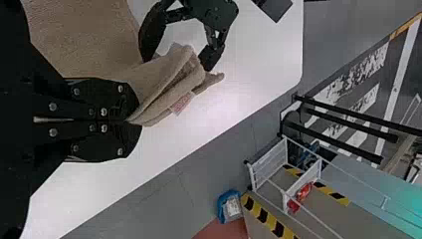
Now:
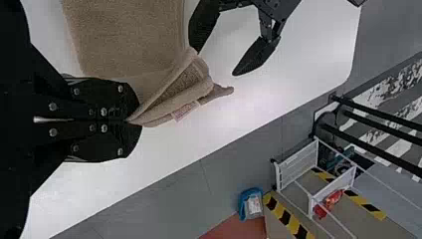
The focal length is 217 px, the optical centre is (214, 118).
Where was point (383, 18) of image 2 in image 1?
[331, 23]
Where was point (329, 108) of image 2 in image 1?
[293, 107]
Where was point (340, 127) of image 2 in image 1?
[305, 124]
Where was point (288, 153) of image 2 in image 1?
[260, 153]
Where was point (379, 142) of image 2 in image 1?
[340, 135]
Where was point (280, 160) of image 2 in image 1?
[253, 161]
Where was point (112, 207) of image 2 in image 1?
[85, 228]
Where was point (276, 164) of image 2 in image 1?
[249, 165]
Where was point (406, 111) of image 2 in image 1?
[360, 104]
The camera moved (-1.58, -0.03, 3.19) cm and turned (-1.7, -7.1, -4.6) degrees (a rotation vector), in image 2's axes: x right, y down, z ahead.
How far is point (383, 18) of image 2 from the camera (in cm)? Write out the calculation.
Match in image 1: (331, 23)
Lens distortion: small
Corrected for the turn = (331, 23) rotated by (1.7, 7.1, 4.6) degrees = (379, 19)
Parallax in x = 379 − 383 = -4 px, too small to triangulate
Estimated depth ≈ 196.8 cm
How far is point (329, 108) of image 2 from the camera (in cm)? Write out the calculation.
Match in image 1: (293, 107)
Lens distortion: small
Corrected for the turn = (293, 107) rotated by (1.7, 7.1, 4.6) degrees = (326, 108)
Parallax in x = 326 − 329 = -3 px, too small to triangulate
Estimated depth ≈ 215.1 cm
